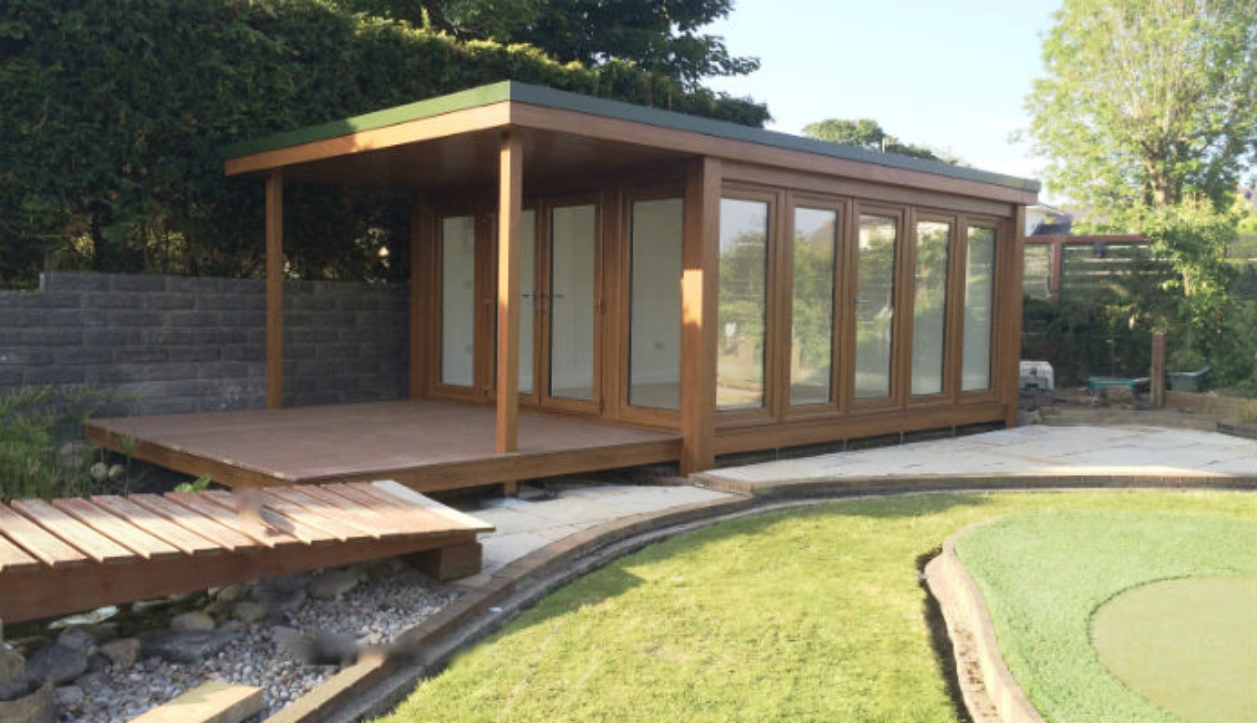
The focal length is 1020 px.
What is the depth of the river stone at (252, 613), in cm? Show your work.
Opposite edges: (232, 610), (269, 613)
Real size ≈ 14.4 cm
Apparent size = √((269 − 232)² + (613 − 610)²) = 37 px
Depth = focal length × real size ÷ apparent size = 1020 × 14.4 ÷ 37 = 397.0 cm
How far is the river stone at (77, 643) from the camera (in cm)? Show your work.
Opposite edges: (60, 633), (96, 646)
Real size ≈ 13.7 cm
Apparent size = √((96 − 60)² + (646 − 633)²) = 38 px
Depth = focal length × real size ÷ apparent size = 1020 × 13.7 ÷ 38 = 367.7 cm
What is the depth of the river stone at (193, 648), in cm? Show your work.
Opposite edges: (139, 639), (236, 636)
Real size ≈ 35.1 cm
Apparent size = √((236 − 139)² + (639 − 636)²) = 97 px
Depth = focal length × real size ÷ apparent size = 1020 × 35.1 ÷ 97 = 369.1 cm
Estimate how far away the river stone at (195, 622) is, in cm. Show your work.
Opposite edges: (170, 622), (215, 622)
Real size ≈ 17.3 cm
Apparent size = 215 − 170 = 45 px
Depth = focal length × real size ÷ apparent size = 1020 × 17.3 ÷ 45 = 392.1 cm
